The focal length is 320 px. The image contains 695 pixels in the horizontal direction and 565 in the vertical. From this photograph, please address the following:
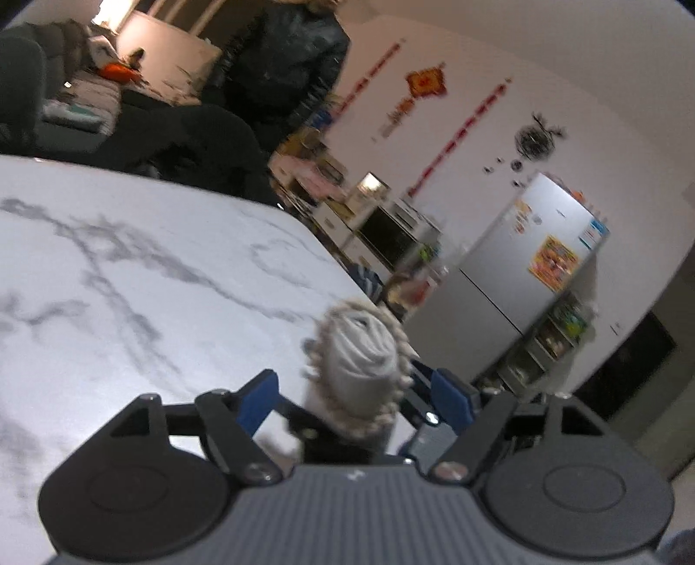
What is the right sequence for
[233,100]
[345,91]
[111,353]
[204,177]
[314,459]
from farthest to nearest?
[345,91] → [233,100] → [204,177] → [111,353] → [314,459]

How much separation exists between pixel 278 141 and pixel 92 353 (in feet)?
4.342

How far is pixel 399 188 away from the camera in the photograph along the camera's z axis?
2.664m

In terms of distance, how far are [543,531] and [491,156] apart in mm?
2692

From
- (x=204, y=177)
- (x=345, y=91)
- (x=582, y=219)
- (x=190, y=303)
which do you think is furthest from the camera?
(x=345, y=91)

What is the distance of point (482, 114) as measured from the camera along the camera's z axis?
7.389ft

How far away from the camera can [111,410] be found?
6.86 inches

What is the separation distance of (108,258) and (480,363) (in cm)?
181.1

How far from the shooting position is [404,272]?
7.810 feet

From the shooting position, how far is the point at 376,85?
2.821 metres

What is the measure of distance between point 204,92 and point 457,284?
5.472ft

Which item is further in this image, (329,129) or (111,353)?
(329,129)

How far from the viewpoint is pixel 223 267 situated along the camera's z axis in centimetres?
40.8

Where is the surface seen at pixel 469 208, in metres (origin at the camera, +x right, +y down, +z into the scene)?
(0.871, -0.704, 2.331)

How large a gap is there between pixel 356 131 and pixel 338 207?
90.5cm

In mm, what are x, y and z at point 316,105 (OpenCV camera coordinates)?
(-176, -846, 1227)

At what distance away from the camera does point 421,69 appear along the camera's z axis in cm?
254.6

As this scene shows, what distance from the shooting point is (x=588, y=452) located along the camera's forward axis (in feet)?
0.176

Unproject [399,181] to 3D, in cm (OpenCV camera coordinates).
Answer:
(37.3, -102.8, 266.8)

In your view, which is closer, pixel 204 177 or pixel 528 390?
pixel 204 177

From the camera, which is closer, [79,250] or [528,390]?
[79,250]

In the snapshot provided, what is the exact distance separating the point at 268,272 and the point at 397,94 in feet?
9.862

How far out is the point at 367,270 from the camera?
7.822 ft
